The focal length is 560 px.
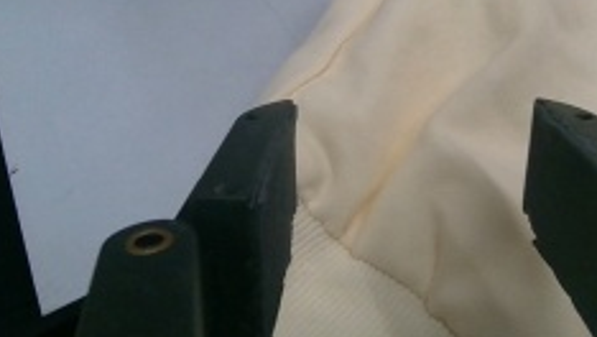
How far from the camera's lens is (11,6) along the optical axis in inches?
9.82

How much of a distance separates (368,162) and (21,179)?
0.420 feet

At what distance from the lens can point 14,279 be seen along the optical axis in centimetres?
24.1

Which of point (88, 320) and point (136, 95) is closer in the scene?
point (88, 320)

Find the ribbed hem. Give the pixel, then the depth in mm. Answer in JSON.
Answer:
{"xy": [358, 317], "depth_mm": 138}

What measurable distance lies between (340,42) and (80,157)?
10.5 cm

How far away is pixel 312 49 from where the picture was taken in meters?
0.15

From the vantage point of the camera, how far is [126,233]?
0.07 meters

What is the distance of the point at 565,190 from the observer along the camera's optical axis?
0.271ft

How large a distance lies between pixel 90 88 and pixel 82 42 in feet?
0.08

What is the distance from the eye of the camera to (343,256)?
0.14 m

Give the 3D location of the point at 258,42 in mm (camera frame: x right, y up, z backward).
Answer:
(-15, 49, -215)

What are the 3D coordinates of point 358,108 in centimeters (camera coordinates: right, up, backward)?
(1.6, 1.5, -14.0)

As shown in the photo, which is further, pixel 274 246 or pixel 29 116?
pixel 29 116

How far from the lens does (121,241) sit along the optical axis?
7.0 cm

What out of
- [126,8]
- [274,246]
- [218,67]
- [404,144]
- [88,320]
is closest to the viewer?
[88,320]

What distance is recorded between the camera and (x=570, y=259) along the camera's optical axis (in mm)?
83

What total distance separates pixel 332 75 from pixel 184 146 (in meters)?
0.07
